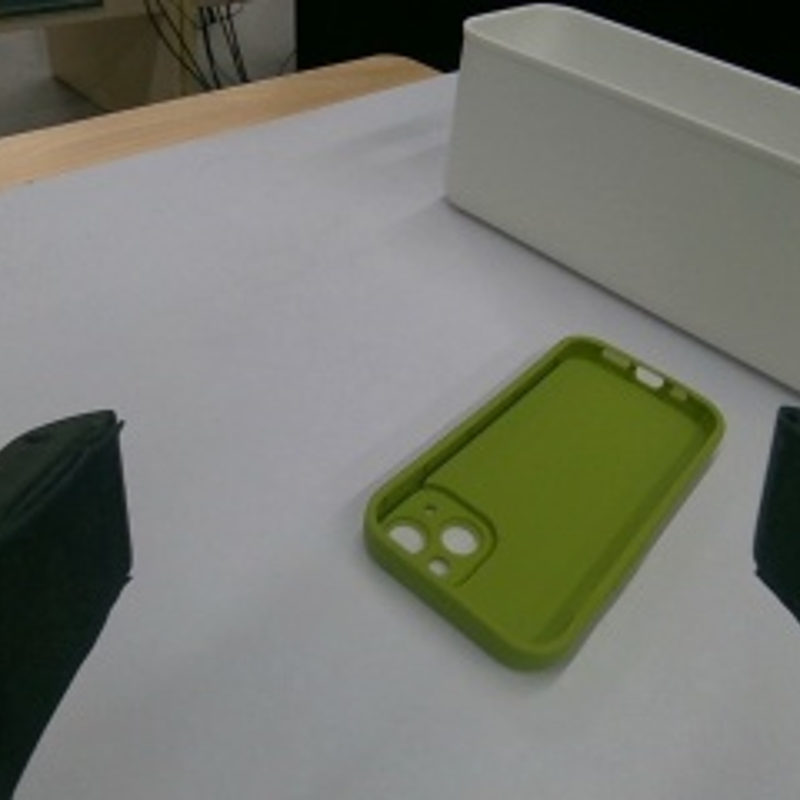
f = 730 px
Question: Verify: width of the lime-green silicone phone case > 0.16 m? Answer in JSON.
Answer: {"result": false}

